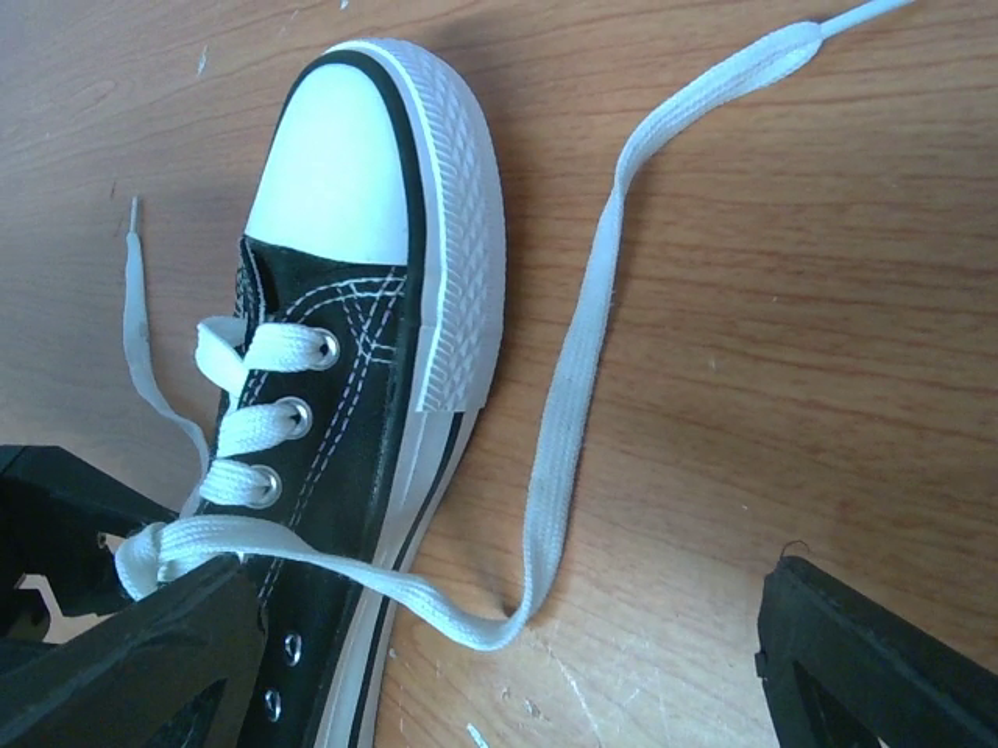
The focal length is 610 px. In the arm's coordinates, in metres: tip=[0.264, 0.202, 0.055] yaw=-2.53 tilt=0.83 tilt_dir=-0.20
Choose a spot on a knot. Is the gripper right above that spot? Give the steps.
Knot: at (136, 560)
Where the gripper would land: (638, 550)
Offset right in the image ≈ -0.086 m
Offset up in the image ≈ -0.003 m
Image right, in the arm's axes = (cos(yaw), sin(yaw)) = (cos(-2.53), sin(-2.53)) = (-0.819, -0.574)
Image up, in the arm's axes = (-sin(yaw), cos(yaw)) = (0.574, -0.819)
Move = offset right × image right + offset up × image up = -0.086 × (-0.819, -0.574) + (-0.003) × (0.574, -0.819) = (0.069, 0.052) m
Target = tip + move = (0.264, 0.202) + (0.069, 0.052) = (0.333, 0.254) m
Distance to move = √(0.069² + 0.052²) = 0.086 m
Lined up (within 0.02 m)? 0.086 ≥ 0.02, so no
